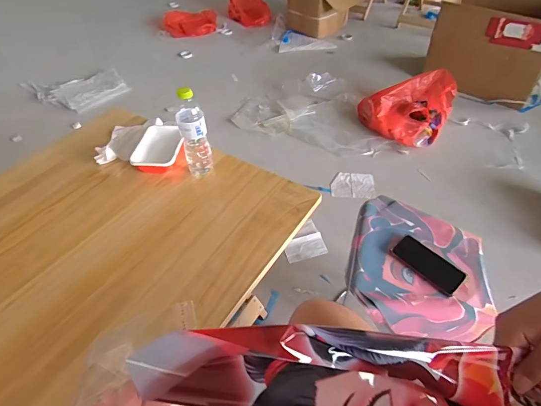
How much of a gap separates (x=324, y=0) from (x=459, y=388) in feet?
9.12

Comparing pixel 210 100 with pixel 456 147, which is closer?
pixel 456 147

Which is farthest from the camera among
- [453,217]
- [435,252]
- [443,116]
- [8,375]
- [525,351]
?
[443,116]

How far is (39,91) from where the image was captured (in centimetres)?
229.4

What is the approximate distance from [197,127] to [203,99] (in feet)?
4.66

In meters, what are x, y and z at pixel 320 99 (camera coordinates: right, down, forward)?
(0.298, -0.610, 2.017)

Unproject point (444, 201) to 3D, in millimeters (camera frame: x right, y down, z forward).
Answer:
(757, -6, 1468)

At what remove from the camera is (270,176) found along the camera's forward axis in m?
0.91

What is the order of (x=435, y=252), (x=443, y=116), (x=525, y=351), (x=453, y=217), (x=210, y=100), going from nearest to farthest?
1. (x=525, y=351)
2. (x=435, y=252)
3. (x=453, y=217)
4. (x=443, y=116)
5. (x=210, y=100)

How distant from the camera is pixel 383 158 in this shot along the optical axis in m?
1.68

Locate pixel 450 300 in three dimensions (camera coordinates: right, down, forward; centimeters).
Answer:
(39.9, 21.4, 74.6)

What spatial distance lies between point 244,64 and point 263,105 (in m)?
0.64

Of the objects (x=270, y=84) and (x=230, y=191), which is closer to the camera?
(x=230, y=191)

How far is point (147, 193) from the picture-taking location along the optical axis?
869 mm

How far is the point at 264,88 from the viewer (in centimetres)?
220.9

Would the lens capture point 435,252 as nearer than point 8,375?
No

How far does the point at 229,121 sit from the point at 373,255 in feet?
4.43

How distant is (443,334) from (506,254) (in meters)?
0.70

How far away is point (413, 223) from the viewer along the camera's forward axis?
3.004 feet

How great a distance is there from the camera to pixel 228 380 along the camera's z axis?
26.3cm

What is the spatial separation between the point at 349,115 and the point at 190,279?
4.913ft

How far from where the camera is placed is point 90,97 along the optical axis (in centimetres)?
219.1

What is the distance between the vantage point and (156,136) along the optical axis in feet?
3.27
